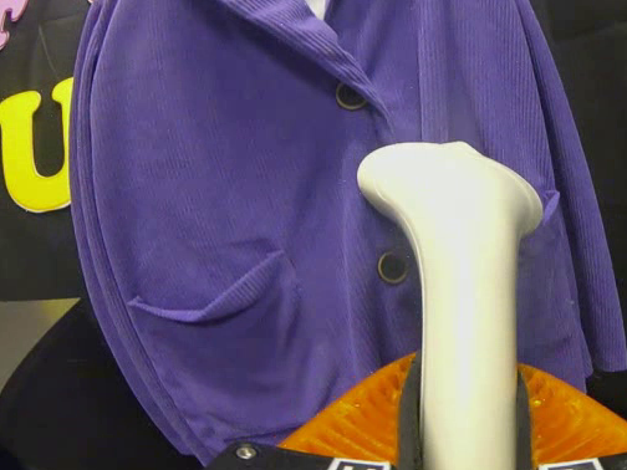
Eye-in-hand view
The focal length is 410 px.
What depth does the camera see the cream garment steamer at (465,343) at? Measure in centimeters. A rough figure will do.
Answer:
12
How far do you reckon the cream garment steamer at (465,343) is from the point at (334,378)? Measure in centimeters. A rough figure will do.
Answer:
17
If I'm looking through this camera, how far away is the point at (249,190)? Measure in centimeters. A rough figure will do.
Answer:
26
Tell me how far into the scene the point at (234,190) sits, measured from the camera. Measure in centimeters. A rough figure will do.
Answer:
26
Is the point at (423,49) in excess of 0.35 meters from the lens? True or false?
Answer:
false
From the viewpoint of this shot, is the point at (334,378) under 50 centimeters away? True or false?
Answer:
true
